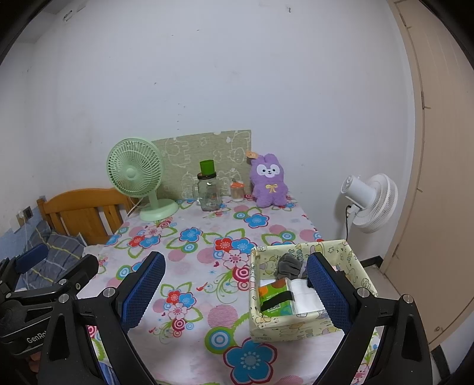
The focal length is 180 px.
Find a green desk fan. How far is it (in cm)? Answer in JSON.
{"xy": [134, 160], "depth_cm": 51.4}
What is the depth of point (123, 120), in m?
0.650
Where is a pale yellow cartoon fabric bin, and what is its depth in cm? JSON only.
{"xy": [296, 326], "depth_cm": 19.3}
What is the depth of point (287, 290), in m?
0.261
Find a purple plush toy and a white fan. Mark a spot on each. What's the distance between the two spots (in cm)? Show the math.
Purple plush toy: at (270, 190), depth ≈ 66.9 cm
White fan: at (374, 198), depth ≈ 63.1 cm
Difference across the image ≈ 47.8 cm
Depth difference = 66.9 − 63.1 = 3.8 cm
Total distance = √(difference across the image² + depth difference²) = √(47.8² + 3.8²) = 48.0 cm
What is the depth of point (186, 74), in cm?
59.2
